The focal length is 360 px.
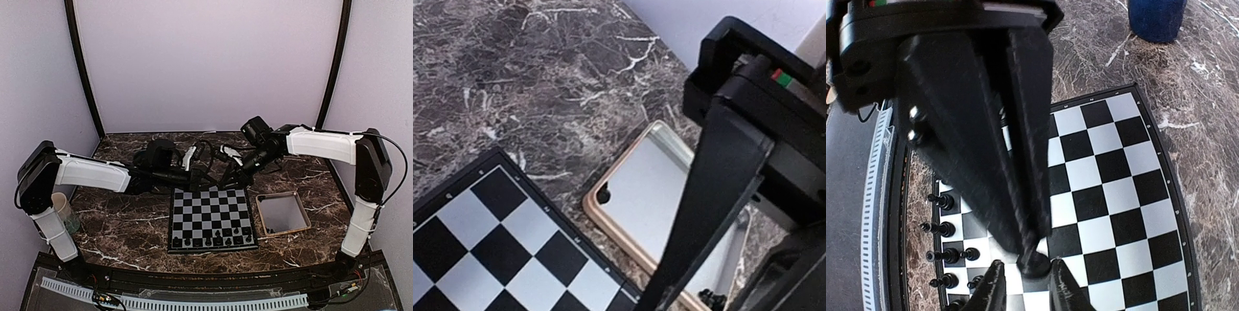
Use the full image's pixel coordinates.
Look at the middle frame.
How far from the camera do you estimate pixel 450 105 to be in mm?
276

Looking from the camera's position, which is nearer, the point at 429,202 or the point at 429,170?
the point at 429,202

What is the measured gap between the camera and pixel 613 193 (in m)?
0.328

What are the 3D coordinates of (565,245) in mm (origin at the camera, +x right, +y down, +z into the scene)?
(-39, 64, 249)

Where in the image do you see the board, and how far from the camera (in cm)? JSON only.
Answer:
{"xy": [444, 294], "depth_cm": 18.1}

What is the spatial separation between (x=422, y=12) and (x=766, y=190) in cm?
35.3

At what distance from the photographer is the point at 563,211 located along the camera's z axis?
0.286 meters

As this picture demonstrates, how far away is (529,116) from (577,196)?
0.086 metres

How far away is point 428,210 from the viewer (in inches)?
8.03

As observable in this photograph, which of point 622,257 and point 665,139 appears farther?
point 665,139

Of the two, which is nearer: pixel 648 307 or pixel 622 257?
pixel 648 307

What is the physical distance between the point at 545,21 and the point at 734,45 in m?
0.363

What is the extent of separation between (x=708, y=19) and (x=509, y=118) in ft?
1.453

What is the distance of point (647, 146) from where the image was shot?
398 millimetres

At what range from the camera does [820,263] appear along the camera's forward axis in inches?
3.24

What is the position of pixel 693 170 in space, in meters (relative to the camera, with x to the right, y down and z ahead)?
(0.020, 0.004, 0.096)

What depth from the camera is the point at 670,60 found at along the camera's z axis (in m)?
0.562

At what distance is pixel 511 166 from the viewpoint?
261 millimetres
